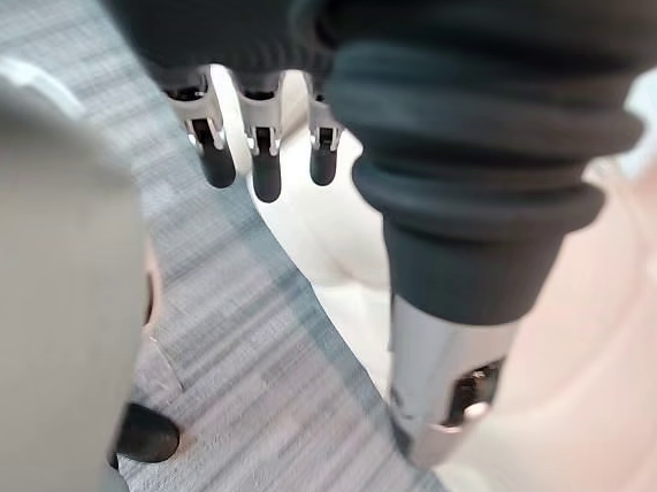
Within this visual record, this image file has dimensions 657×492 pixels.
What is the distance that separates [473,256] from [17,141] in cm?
15.9

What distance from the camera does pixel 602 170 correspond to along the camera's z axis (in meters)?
0.325

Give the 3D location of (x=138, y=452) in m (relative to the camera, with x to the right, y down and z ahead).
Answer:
(-0.275, 0.299, 0.496)

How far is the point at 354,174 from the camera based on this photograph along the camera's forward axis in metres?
0.071

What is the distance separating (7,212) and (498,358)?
157 mm

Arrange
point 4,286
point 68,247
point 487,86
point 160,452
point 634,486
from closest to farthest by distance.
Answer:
1. point 487,86
2. point 4,286
3. point 68,247
4. point 634,486
5. point 160,452

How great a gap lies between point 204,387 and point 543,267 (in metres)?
0.594

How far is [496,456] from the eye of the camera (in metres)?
0.396

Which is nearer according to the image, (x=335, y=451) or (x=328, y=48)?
(x=328, y=48)

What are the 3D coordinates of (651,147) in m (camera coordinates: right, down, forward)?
(0.333, -0.101, 0.369)

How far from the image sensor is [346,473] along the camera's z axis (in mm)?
630

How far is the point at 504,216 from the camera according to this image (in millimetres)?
57

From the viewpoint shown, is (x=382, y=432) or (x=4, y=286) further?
(x=382, y=432)

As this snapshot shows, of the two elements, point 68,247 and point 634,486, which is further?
point 634,486

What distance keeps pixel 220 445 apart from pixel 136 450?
122mm

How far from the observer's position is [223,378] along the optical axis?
574mm

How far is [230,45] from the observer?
0.228 feet

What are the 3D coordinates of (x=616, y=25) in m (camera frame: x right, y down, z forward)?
(0.036, -0.028, 0.045)

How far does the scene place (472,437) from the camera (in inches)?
15.77

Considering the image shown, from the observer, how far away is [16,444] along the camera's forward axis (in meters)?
0.127

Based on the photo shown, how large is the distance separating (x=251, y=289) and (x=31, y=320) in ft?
1.625

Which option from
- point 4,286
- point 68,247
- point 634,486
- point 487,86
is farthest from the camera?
point 634,486

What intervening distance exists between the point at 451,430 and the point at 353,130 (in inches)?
2.98
